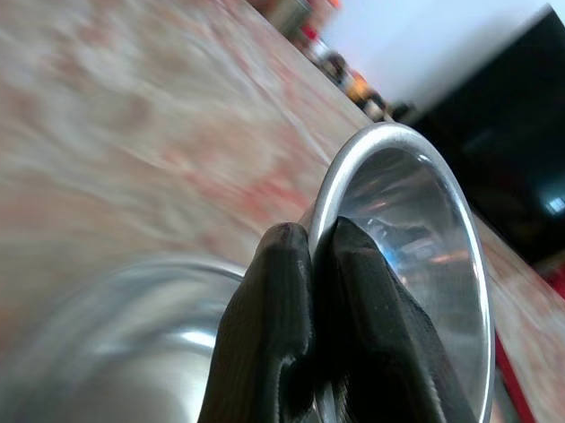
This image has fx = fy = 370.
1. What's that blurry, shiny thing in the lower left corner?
a metal bowl
2. Under 8.5cm from the camera, point (x=414, y=282)? Reply YES or NO.
NO.
3. depth check: point (x=291, y=162) vs the point located at (x=424, y=238), which is farther
Use a full sentence.
When point (x=291, y=162) and the point located at (x=424, y=238) are compared by camera distance, the farther is point (x=291, y=162).
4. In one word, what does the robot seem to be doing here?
grasping
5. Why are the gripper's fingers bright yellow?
They're black, not yellow.
